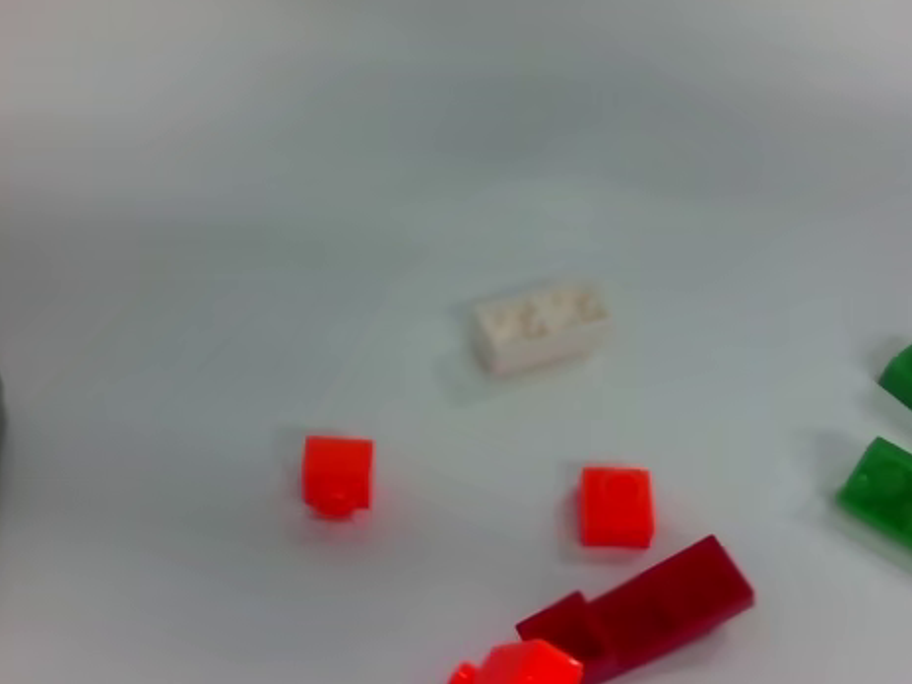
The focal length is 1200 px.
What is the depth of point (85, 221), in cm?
33.7
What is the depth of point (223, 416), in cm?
29.7
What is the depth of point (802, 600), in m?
0.268
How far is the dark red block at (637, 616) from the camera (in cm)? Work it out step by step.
Real span ≈ 1.7 cm
Endpoints: (622, 583), (656, 659)
Span in the image = √((656 - 622)² + (659 - 583)²) = 83 px
Distance from the camera = focal length · real span / span in the image = 1200 · 1.7 / 83 = 24.6 cm
